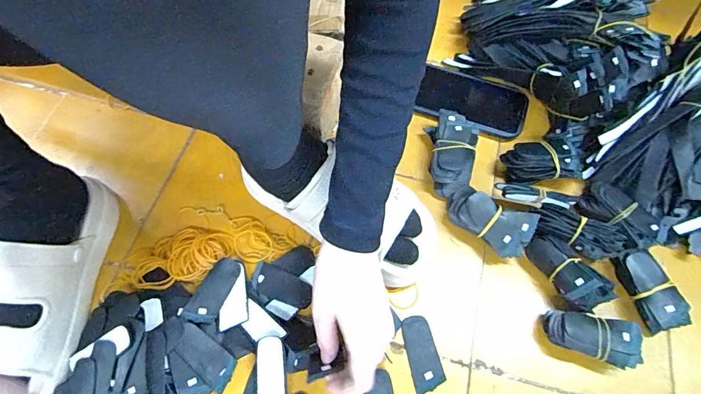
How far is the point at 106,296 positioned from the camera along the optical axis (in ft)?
1.40

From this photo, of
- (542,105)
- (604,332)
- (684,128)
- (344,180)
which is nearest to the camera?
(344,180)

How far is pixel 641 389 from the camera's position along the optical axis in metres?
0.41

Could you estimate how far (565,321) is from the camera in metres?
0.41

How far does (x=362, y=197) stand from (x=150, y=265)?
272 mm

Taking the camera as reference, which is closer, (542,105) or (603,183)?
(603,183)

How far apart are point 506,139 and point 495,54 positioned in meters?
0.12

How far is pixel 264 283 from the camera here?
44.0cm

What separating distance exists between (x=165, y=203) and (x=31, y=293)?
166 millimetres

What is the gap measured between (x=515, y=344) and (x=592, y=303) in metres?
0.09

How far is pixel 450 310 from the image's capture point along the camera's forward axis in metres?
0.44

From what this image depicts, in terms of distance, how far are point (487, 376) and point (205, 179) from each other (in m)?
0.39

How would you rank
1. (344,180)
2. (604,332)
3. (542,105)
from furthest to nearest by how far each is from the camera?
(542,105) → (604,332) → (344,180)

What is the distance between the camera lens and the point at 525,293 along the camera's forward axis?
453 millimetres

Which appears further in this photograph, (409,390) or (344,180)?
(409,390)

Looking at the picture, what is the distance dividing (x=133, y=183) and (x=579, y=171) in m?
0.55

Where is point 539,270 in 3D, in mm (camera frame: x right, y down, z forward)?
(212, 82, 459)

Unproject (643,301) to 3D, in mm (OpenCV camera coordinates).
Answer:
(307, 110, 430)

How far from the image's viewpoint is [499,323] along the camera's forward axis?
0.44 meters

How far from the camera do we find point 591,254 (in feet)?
1.45

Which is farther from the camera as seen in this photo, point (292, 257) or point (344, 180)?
point (292, 257)

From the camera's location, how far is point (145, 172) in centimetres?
50.4

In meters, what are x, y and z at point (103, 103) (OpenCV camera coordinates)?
(-0.343, -0.129, 0.545)
